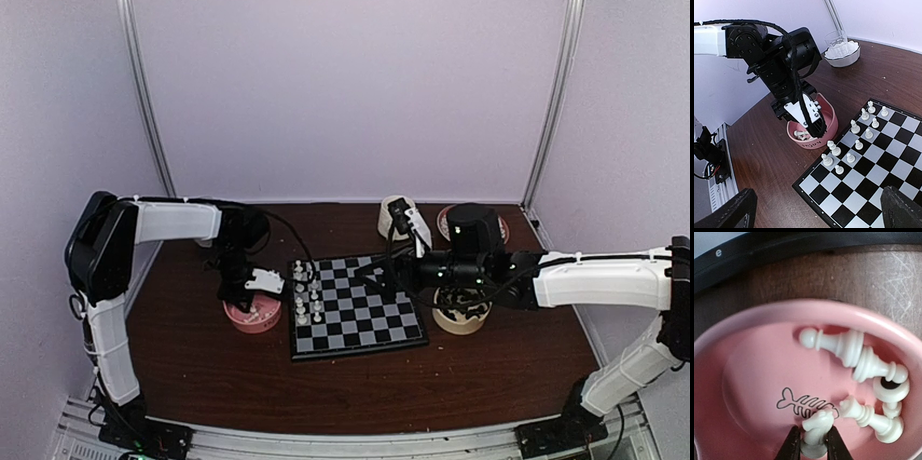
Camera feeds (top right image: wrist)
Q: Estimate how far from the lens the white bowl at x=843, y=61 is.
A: Approx. 52.4 centimeters.
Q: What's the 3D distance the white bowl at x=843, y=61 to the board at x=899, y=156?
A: Approx. 37.7 centimeters.
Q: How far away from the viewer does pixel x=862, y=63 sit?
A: Approx. 51.7 centimeters.
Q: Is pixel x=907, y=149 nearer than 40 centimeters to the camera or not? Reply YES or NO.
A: YES.
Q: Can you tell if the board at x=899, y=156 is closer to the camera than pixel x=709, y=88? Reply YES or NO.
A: YES.
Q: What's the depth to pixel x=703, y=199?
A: Approx. 41.8 centimeters.
